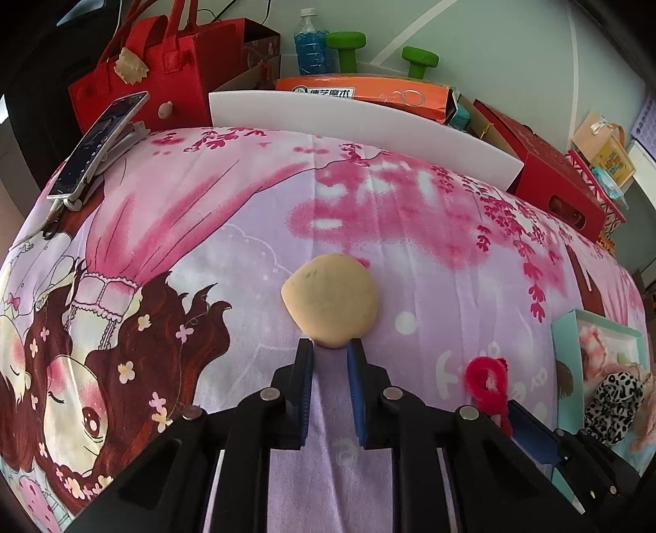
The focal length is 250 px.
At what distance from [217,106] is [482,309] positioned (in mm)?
340

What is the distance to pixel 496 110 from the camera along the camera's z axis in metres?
0.36

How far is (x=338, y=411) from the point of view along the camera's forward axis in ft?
0.36

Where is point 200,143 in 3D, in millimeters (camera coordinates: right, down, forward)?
(-129, -141, 205)

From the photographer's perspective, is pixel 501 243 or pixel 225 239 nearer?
pixel 225 239

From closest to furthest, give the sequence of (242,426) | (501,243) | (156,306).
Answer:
(242,426), (156,306), (501,243)

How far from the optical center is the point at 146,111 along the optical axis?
8.77 inches

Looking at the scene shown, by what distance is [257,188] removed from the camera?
17.7 cm

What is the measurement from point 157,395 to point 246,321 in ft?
0.21

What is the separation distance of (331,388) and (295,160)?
0.593 ft

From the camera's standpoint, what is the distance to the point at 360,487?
9.1cm

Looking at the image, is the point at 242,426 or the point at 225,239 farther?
the point at 225,239

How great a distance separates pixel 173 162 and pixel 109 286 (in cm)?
13.4

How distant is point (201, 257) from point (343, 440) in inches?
5.14

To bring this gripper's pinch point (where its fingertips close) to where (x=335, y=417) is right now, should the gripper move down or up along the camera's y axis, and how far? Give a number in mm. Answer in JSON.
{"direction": "down", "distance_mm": 30}

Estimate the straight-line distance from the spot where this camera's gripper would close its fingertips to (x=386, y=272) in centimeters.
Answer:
6.0

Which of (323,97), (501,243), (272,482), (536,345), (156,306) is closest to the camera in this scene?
(272,482)

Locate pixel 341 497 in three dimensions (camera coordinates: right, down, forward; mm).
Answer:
(7, 102, 87)

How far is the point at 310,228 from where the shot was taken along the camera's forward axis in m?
0.16

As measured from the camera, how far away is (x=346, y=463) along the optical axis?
9.7 cm

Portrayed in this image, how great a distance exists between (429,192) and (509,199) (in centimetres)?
13.0

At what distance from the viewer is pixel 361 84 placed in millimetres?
230

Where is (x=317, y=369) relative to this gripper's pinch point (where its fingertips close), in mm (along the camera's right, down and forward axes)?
(-4, 8, -11)

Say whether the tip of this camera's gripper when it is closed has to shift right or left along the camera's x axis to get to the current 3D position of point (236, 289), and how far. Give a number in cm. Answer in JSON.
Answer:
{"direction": "left", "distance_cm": 5.0}

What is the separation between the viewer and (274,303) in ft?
0.44

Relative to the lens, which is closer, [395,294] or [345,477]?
[345,477]

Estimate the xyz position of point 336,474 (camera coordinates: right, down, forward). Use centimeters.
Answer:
(0.5, 9.0, 9.4)
